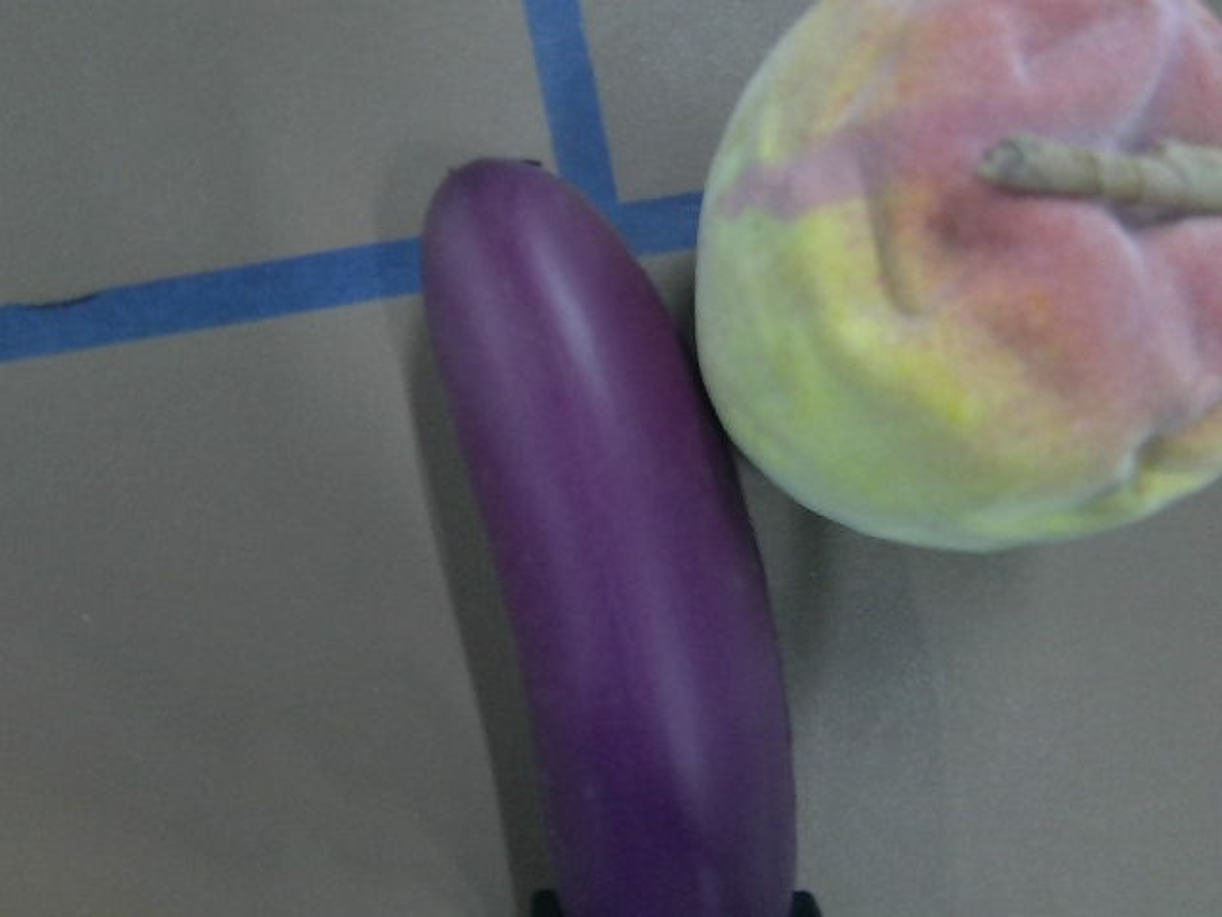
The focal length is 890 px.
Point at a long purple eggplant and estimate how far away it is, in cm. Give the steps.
Position in the image: (608, 497)
Opposite edges: (498, 569), (745, 512)
Size in the image = √((745 - 498)² + (569 - 512)²) = 253 px
Real size ≈ 3.9 cm
Depth = focal length · real size / size in the image = 890 · 3.9 / 253 = 13.7 cm
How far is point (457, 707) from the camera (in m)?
0.161
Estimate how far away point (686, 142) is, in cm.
16.2
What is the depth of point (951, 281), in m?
0.097
